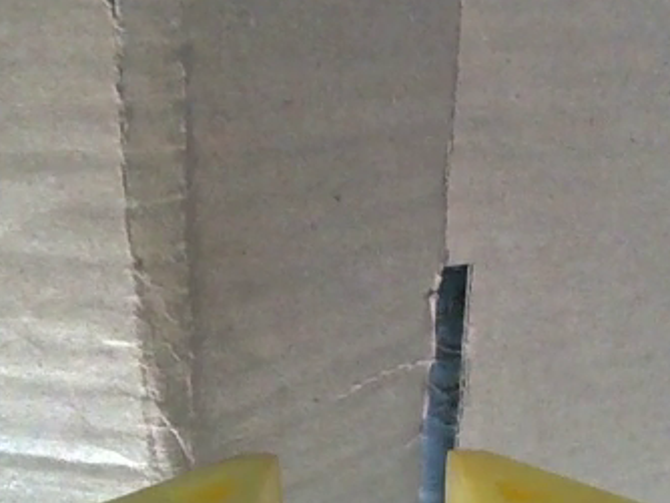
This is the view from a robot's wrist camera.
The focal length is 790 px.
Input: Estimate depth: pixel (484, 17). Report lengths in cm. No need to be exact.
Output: 14
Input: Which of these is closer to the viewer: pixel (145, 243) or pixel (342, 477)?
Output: pixel (145, 243)
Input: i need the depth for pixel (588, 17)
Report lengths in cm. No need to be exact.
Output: 14
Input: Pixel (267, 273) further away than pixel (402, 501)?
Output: Nope
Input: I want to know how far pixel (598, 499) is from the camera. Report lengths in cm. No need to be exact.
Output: 8
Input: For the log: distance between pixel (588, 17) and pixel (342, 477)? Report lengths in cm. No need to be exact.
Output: 10
